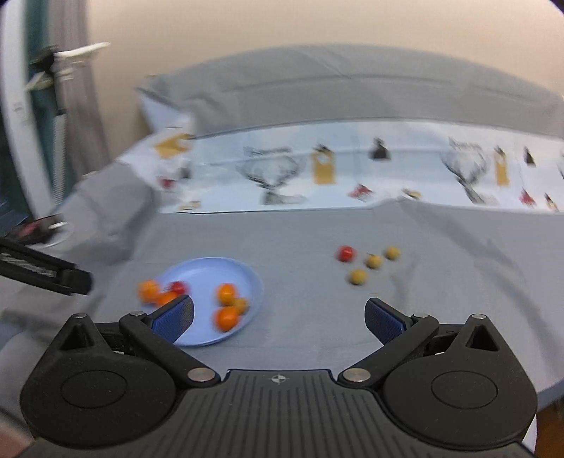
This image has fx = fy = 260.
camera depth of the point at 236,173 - 30.3 in.
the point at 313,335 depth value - 13.8 in.
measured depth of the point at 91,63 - 29.5 in.
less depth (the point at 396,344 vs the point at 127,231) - The point at 396,344.
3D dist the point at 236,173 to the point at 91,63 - 35.9 in.
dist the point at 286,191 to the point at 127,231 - 17.1 in.
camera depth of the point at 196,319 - 15.1 in.
